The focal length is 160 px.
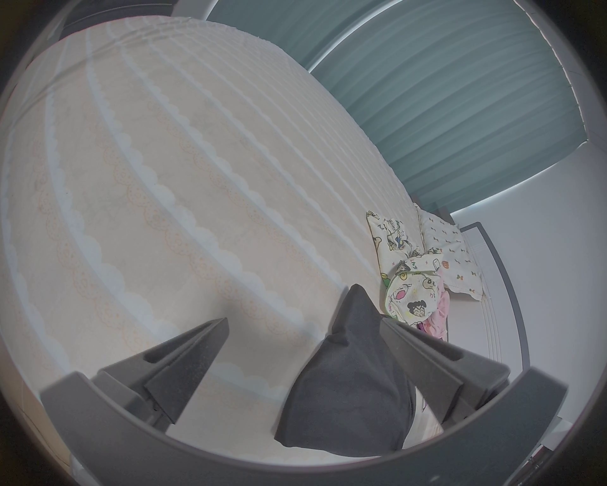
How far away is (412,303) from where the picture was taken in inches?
11.65

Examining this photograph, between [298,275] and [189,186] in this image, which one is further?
[298,275]

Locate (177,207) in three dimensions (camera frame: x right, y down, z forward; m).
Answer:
(-0.111, -0.032, 0.122)

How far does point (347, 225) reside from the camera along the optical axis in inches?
11.65

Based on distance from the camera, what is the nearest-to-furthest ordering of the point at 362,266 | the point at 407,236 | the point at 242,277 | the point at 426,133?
the point at 242,277
the point at 362,266
the point at 407,236
the point at 426,133

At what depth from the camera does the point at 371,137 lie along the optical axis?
1.188 m

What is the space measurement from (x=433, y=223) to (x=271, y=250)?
1239 mm

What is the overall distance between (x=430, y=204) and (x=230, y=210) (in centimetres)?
185.0

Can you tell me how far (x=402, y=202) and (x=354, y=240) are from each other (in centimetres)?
73.0

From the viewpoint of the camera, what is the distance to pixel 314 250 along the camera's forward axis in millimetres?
215

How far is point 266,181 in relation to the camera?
20.1 centimetres

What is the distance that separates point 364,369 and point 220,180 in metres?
0.283

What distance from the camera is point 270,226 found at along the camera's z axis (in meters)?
0.183

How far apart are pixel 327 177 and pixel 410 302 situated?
31.4 cm

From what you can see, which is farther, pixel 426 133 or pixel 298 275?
pixel 426 133

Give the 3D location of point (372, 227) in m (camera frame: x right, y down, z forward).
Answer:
(0.157, -0.035, 0.353)

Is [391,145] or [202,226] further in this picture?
[391,145]

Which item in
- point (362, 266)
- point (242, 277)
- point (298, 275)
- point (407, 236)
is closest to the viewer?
point (242, 277)

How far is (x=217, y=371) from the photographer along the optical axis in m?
0.099

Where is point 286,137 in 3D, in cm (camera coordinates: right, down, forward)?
(-3.1, -19.5, 27.0)

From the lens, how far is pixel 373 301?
0.269 metres

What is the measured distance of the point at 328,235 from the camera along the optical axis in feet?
0.804

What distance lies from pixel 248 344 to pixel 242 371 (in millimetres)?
25
